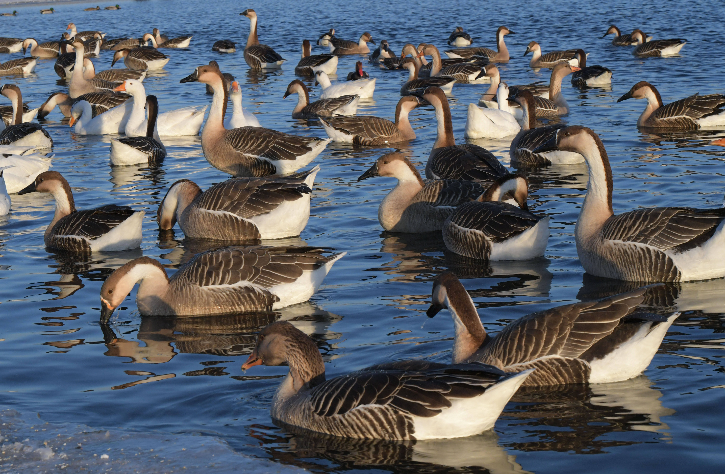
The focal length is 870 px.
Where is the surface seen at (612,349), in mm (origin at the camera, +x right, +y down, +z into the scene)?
(1923, 863, 6684)

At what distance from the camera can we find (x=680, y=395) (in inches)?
256

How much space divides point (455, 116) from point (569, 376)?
14790 millimetres

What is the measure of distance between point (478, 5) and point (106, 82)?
30.2 m

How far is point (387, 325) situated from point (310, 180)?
4.35 metres

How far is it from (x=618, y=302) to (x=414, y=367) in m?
1.75

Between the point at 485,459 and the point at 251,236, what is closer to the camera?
the point at 485,459

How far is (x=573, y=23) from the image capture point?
38438 mm

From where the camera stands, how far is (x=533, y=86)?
21.3m

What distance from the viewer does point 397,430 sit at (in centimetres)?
595

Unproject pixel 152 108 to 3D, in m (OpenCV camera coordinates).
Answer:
(-4.38, -2.68, 18.11)

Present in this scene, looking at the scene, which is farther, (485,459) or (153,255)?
(153,255)

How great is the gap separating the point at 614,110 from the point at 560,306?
573 inches

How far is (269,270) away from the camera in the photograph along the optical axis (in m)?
9.11

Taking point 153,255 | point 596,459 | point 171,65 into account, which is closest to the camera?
point 596,459

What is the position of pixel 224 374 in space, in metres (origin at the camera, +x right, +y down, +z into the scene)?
(-1.17, 1.17, 7.39)

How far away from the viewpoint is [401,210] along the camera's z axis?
39.1 feet

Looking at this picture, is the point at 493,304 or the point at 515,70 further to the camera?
the point at 515,70

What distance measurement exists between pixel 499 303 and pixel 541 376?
2191 mm

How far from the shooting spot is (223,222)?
11.7 meters

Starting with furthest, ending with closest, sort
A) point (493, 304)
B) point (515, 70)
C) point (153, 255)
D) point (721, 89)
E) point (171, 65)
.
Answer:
point (171, 65)
point (515, 70)
point (721, 89)
point (153, 255)
point (493, 304)

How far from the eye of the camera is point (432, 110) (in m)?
22.9

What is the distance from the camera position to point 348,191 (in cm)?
1438
